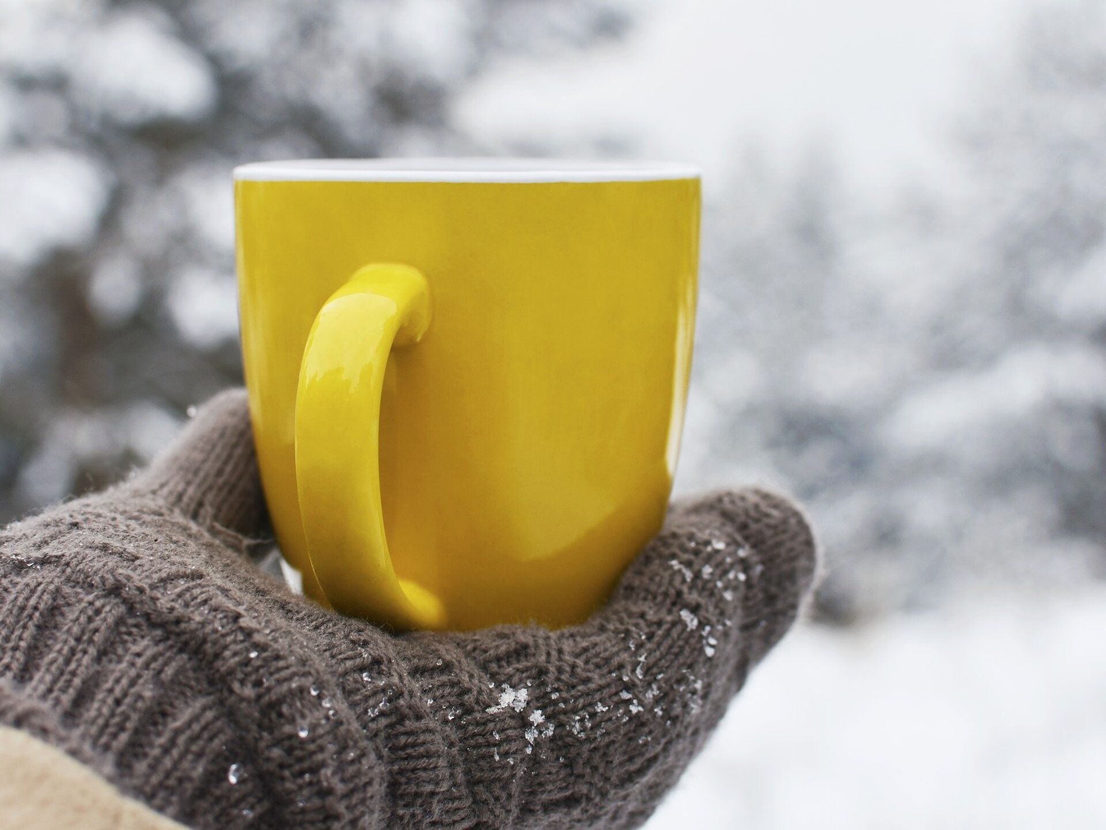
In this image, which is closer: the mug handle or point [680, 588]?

The mug handle

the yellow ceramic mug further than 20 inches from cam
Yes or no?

No

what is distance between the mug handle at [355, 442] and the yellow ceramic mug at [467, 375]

About 1.2 inches

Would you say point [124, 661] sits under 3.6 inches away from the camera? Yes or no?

No

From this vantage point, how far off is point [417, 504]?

About 10.3 inches

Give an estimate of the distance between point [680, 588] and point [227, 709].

About 4.0 inches

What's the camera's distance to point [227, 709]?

About 8.9 inches

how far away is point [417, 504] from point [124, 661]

About 2.5 inches

